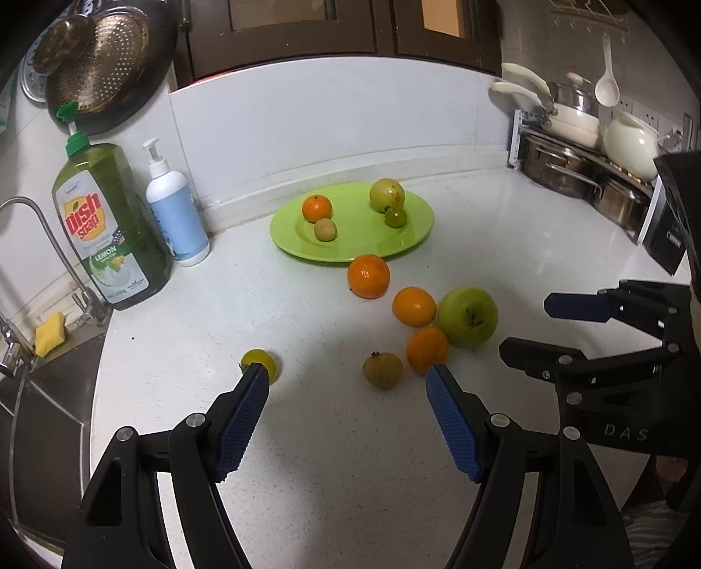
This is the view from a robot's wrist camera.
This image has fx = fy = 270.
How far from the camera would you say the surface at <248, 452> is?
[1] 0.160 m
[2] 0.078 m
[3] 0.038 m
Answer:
[1] 0.160 m
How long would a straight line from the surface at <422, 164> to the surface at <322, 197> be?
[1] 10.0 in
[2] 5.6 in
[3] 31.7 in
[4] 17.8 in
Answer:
[1] 10.0 in
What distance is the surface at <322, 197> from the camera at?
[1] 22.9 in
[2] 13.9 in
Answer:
[2] 13.9 in
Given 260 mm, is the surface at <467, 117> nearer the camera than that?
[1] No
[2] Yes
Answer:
[1] No
